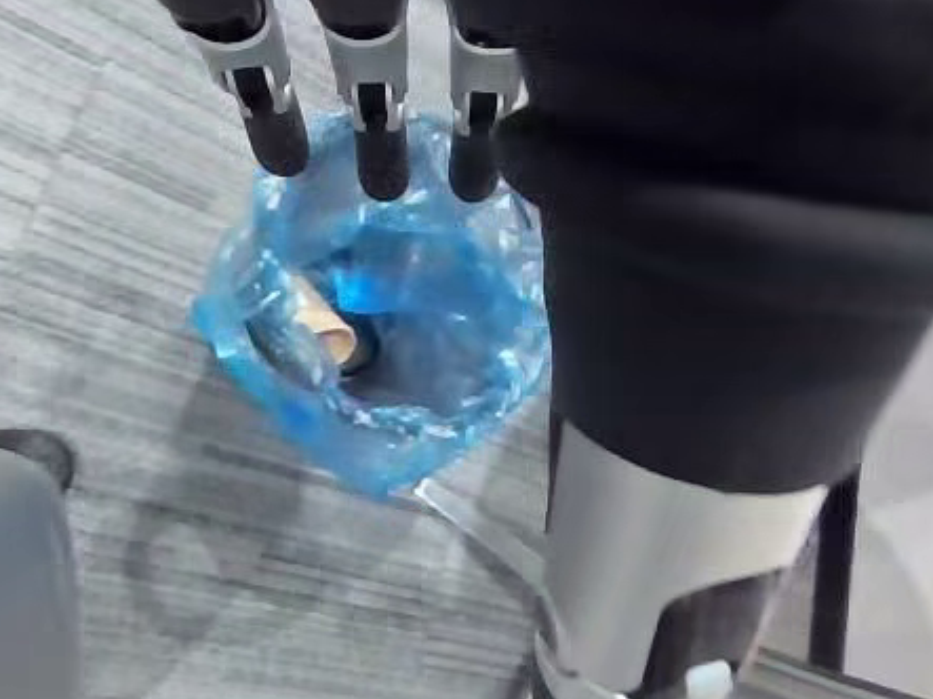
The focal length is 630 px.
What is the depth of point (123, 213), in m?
0.53
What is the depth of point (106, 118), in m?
0.53
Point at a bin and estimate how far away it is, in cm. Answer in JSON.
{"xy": [380, 318], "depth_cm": 58.1}
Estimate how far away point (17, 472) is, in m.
0.23
